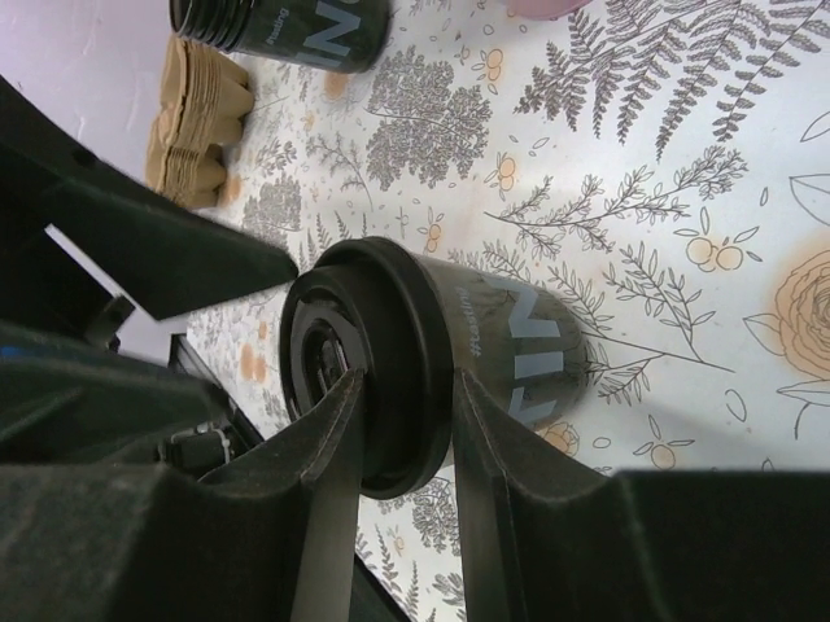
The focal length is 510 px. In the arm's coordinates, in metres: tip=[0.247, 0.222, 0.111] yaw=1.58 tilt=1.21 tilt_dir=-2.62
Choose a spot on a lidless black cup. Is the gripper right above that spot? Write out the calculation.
Lidless black cup: pixel (335, 35)
Spot straight below the gripper: (410, 382)
Offset right in the picture: about -0.152 m
Offset up in the picture: about 0.209 m
Picture right, in the arm's axes = (cos(yaw), sin(yaw)) = (cos(1.58), sin(1.58)) = (-0.009, 1.000)
Picture up, in the arm's axes = (-sin(yaw), cos(yaw)) = (-1.000, -0.009)
Move = offset right * picture right + offset up * picture up = -0.152 * (-0.009, 1.000) + 0.209 * (-1.000, -0.009) = (-0.208, -0.154) m
Target = tip + move = (0.247, 0.222) + (-0.208, -0.154) = (0.039, 0.068) m
Distance to move = sqrt((-0.208)^2 + (-0.154)^2) = 0.259 m
Lined up (within 0.02 m)? 0.259 >= 0.02, so no
